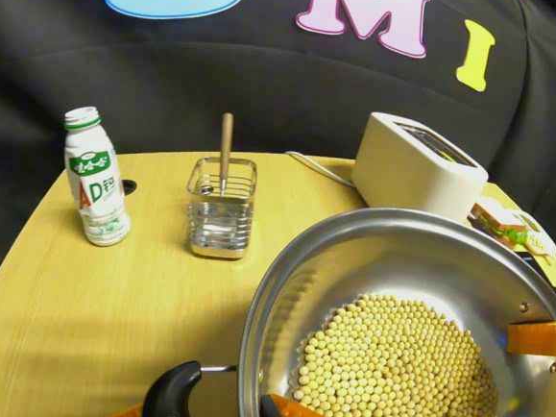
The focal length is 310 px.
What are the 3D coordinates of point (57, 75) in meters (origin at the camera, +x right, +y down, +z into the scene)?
(-0.420, -0.347, 0.464)

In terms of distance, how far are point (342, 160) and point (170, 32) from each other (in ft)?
1.658

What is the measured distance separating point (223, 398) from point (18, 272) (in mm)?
323

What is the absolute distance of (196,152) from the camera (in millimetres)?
662

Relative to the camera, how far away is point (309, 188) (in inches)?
23.15

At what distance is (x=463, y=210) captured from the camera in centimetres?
41.4

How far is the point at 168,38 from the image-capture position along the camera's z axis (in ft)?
1.745

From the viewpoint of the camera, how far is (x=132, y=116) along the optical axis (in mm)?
603

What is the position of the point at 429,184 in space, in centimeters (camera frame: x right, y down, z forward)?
(21.2, -4.5, 39.4)

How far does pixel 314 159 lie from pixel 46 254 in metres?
0.587

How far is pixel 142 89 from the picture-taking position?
57.9 centimetres

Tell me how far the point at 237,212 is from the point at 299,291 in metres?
0.179

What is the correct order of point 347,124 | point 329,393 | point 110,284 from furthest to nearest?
point 347,124 > point 110,284 > point 329,393

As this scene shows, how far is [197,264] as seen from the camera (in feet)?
1.222

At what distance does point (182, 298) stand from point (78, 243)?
0.606 ft

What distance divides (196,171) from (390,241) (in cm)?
26.0

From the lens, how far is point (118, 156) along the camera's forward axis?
2.002 feet

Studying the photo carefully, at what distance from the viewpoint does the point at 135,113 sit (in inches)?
23.78

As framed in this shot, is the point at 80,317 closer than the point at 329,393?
No

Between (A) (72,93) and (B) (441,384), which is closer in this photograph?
(B) (441,384)

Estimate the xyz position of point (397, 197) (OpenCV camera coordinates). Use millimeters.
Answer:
(189, -26, 464)

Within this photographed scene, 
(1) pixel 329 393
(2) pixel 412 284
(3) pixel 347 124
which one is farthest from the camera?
(3) pixel 347 124
